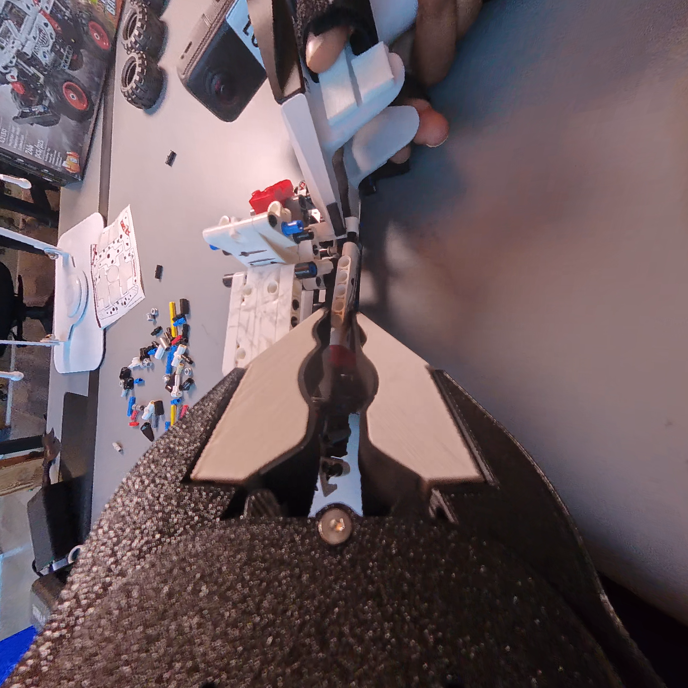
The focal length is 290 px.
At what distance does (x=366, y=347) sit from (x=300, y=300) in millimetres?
49

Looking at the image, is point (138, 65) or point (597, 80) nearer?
point (597, 80)

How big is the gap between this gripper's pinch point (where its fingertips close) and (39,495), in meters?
0.563

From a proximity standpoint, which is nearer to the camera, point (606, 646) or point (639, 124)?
point (606, 646)

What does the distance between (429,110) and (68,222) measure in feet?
1.948

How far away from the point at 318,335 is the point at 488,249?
120 mm

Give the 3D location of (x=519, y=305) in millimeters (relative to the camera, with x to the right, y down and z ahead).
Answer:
(97, -21, 161)

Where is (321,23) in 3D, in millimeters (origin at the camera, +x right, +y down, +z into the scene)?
(-10, -137, 123)

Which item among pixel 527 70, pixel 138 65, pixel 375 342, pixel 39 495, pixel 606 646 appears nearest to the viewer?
pixel 606 646

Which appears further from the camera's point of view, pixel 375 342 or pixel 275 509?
pixel 375 342

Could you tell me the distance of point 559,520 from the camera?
5.7 cm

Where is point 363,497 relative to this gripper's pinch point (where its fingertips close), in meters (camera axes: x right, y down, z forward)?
(0.013, 0.119, 0.043)

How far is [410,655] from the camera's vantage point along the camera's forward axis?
39 millimetres

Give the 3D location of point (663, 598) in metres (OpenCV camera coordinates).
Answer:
(0.142, 0.113, 0.128)

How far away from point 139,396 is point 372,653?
39.8 cm

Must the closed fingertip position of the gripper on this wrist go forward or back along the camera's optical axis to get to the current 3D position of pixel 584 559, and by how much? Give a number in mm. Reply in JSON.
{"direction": "back", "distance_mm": 101}

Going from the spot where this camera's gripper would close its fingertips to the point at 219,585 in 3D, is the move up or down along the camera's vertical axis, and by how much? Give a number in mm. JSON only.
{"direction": "down", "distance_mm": 52}

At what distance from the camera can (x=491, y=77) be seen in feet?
0.563

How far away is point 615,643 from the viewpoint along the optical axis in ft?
0.140

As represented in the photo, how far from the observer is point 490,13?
6.81 inches

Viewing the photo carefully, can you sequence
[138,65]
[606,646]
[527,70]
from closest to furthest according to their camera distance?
[606,646] < [527,70] < [138,65]

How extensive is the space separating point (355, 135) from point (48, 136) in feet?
1.665

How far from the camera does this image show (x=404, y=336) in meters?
0.192

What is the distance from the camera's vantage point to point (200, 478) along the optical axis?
0.064m

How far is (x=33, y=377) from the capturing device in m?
2.423

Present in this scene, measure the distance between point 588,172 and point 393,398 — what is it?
0.164 metres

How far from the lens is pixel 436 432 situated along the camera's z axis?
2.94 inches
